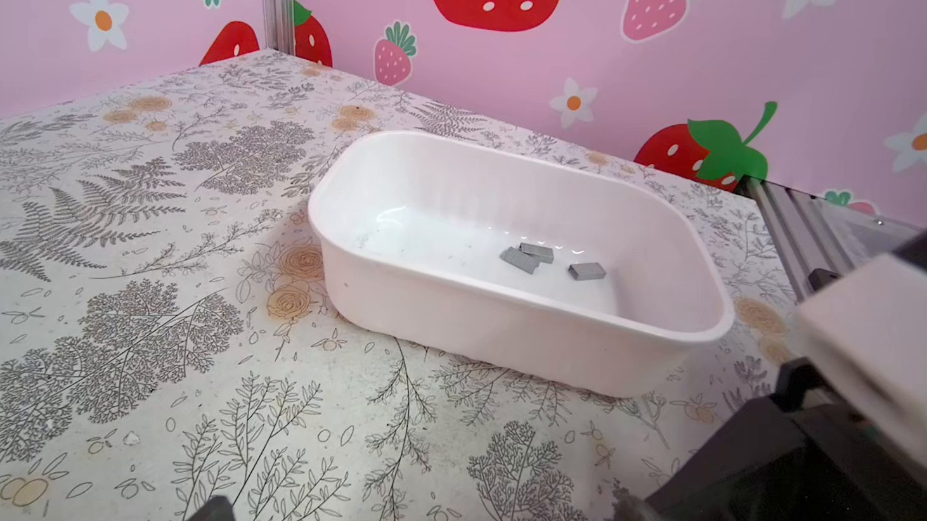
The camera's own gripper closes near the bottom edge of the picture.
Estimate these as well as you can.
Is the staples at [526, 258] leftwards compared to the claw? True or false?
false

The staples at [526, 258]: still ahead of the fingertips after they advance 10 cm in the direction they face? True or false?
true

